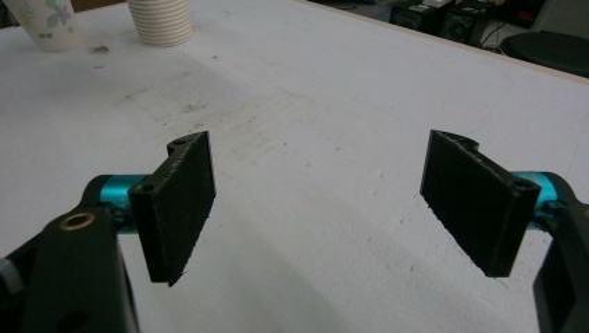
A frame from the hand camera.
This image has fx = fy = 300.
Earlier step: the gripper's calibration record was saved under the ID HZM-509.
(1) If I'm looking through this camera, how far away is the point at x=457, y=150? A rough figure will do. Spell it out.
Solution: ninety-three millimetres
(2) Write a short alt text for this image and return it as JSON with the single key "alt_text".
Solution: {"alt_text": "A robot gripper's open black jaws above a scuffed white surface, with paper cups at the upper left."}
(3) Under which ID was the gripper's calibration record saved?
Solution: The calibration record was saved under the ID HZM-509.
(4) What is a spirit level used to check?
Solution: A spirit level is used to check whether a surface is perfectly horizontal or vertical.
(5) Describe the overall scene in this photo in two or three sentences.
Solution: Two black gripper fingers with shiny blue-green parts reach in over a pale, scuffed table surface. Near the top left are pale paper cups, some of them in a stack. Dark objects and cables can be seen in the background beyond the table's edge.
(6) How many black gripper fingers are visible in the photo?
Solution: There are two black gripper fingers visible.
